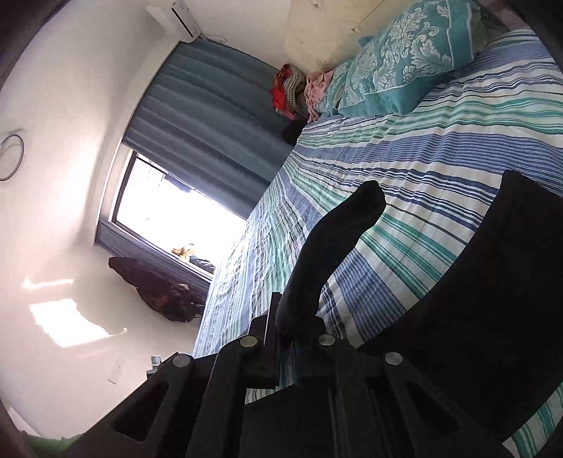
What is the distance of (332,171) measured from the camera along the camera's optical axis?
0.593m

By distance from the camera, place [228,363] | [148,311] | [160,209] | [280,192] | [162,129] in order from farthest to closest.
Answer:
[160,209] > [148,311] > [162,129] > [280,192] > [228,363]

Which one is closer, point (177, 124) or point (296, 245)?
point (296, 245)

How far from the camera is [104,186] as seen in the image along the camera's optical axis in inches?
81.41

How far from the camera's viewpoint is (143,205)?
2921 millimetres

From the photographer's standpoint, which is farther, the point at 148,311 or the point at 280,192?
the point at 148,311

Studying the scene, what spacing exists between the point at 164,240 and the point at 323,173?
125.92 inches

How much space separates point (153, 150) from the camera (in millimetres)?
2079

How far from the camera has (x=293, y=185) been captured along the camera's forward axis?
3.074 feet

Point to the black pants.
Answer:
[331, 247]

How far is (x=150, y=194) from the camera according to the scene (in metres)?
2.917

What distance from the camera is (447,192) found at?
17.4 cm

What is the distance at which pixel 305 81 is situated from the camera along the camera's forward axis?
5.713 ft

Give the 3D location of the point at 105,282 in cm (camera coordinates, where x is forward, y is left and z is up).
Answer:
(209.3, 234.4, -52.7)

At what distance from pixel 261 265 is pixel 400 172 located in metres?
0.544

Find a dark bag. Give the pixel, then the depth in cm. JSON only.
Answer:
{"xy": [158, 292], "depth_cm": 227.3}

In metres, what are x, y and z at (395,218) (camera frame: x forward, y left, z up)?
(0.247, -0.140, 0.030)

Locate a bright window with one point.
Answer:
[169,201]

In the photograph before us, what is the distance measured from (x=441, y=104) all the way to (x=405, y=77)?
84 millimetres

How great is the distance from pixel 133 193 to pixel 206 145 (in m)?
1.600
